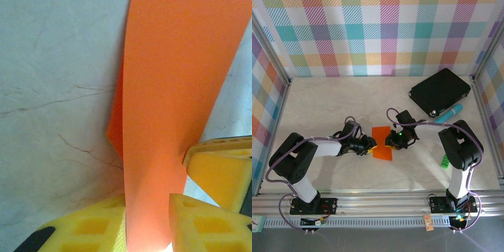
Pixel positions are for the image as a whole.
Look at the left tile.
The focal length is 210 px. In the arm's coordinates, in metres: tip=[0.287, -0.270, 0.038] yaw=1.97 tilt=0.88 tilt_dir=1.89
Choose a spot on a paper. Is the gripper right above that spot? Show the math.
Paper: pixel (178, 89)
Going straight down, the gripper lands at: (123, 186)
Error right in the image ≈ 0.043 m
Error up in the image ≈ 0.038 m
Image right, in the arm's axes = (cos(yaw), sin(yaw)) = (cos(1.97), sin(1.97)) = (-0.389, 0.921)
Image up, in the arm's axes = (-sin(yaw), cos(yaw)) = (-0.921, -0.389)
Move = error right · image right + error up · image up = 0.043 · (-0.389, 0.921) + 0.038 · (-0.921, -0.389) = (-0.052, 0.025) m
New position = tip + move = (0.287, -0.270) + (-0.052, 0.025) = (0.235, -0.245) m
Distance to move = √((-0.052)² + 0.025²) = 0.058 m
Lined up (within 0.02 m)? 0.058 ≥ 0.02, so no
